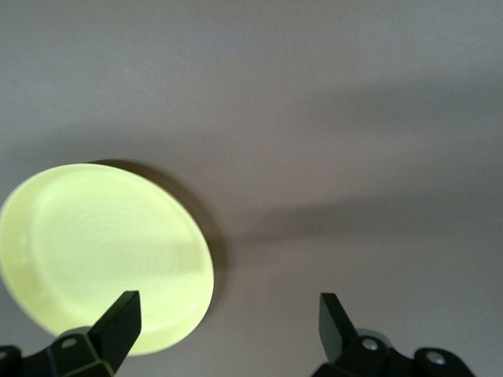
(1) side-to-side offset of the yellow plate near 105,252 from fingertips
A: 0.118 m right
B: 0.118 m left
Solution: B
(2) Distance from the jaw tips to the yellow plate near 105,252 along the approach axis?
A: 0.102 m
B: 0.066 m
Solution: A
